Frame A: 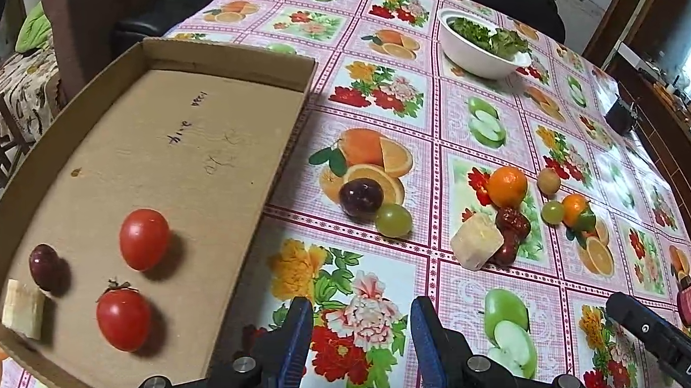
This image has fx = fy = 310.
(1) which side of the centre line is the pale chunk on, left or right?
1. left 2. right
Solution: 2
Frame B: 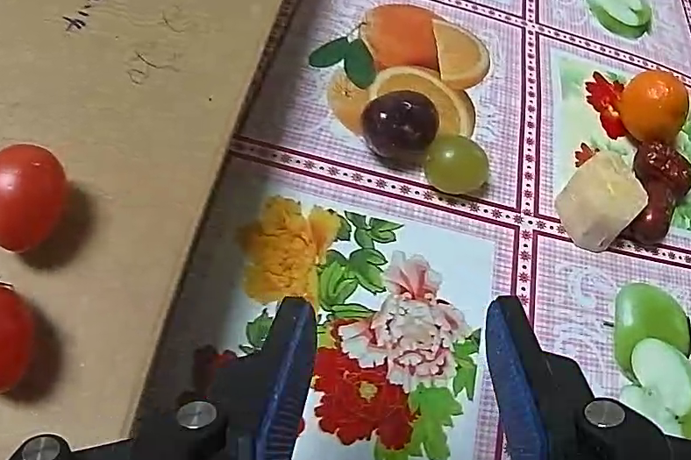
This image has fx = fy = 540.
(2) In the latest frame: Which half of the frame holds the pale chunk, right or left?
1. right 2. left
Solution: 1
